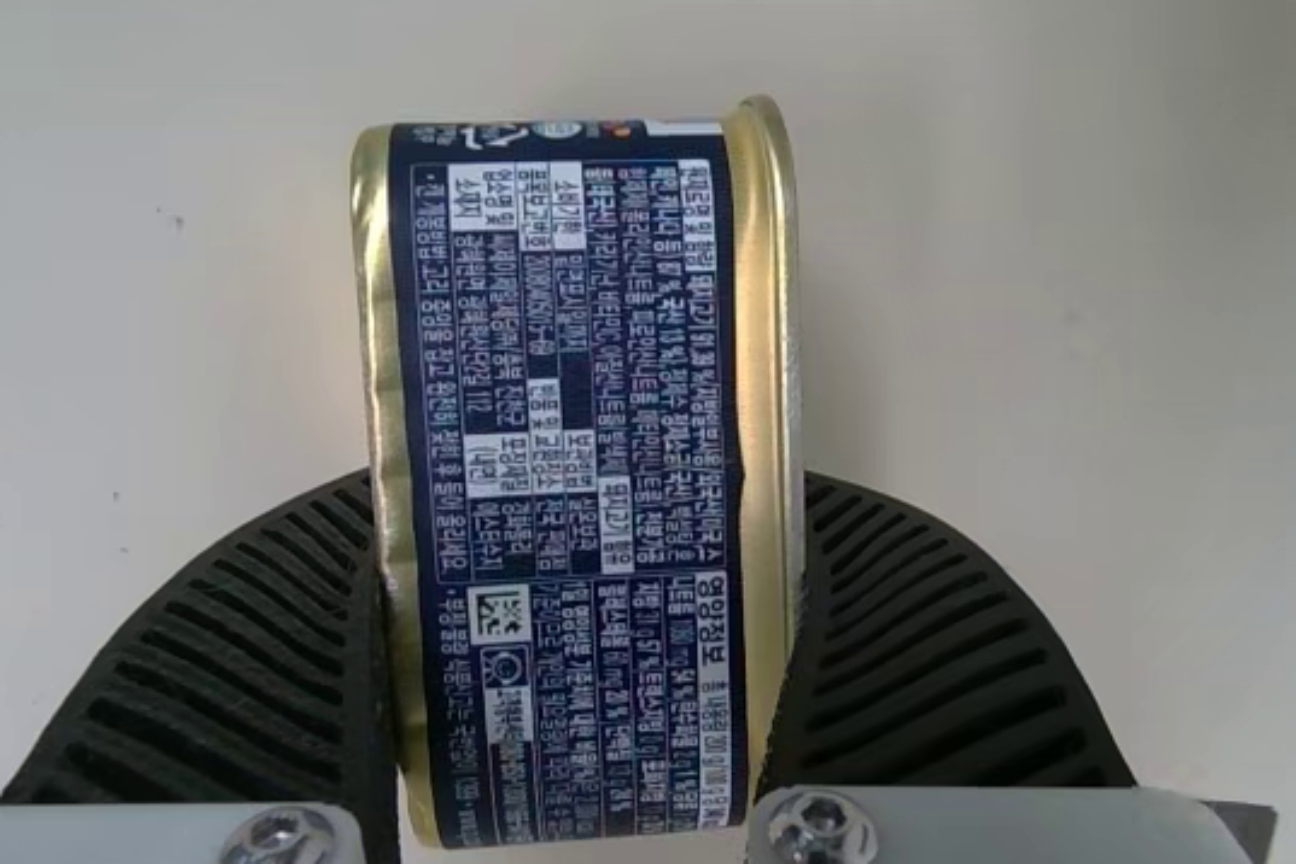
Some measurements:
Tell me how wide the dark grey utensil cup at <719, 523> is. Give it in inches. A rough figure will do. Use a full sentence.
No dark grey utensil cup in view, so I can't say.
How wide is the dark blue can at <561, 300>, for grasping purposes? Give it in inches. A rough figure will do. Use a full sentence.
In reality, the dark blue can at <561, 300> is 2 inches wide.
